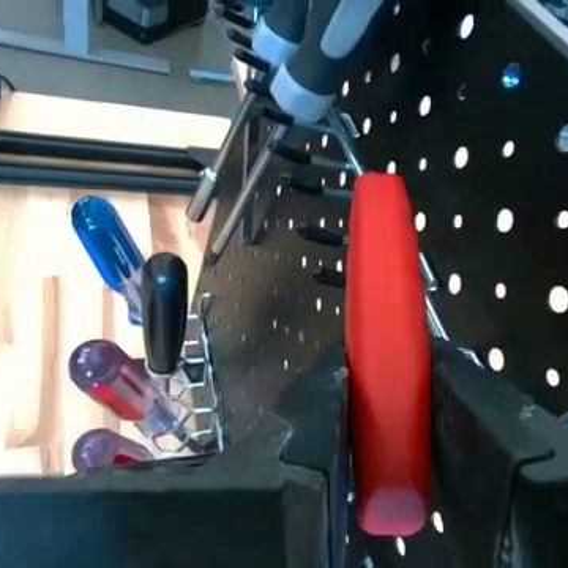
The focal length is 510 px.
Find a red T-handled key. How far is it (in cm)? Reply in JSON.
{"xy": [387, 322], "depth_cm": 9.1}
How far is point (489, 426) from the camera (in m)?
0.069
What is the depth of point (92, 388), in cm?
25.7
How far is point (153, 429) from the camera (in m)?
0.319
